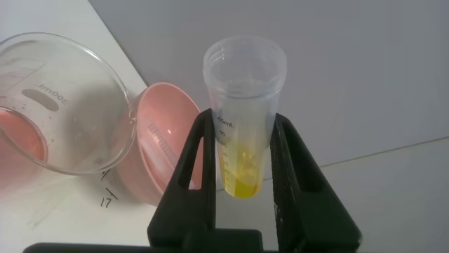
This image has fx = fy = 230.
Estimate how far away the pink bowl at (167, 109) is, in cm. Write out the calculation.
True span ≈ 13.4 cm
Edge pixels: (131, 191), (176, 86)
Span in the image = √((176 − 131)² + (191 − 86)²) = 114 px
Distance = focal length × true span / span in the image = 230 × 13.4 / 114 = 27.0 cm
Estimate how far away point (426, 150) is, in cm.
35.5
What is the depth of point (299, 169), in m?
0.088
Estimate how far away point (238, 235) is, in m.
0.064
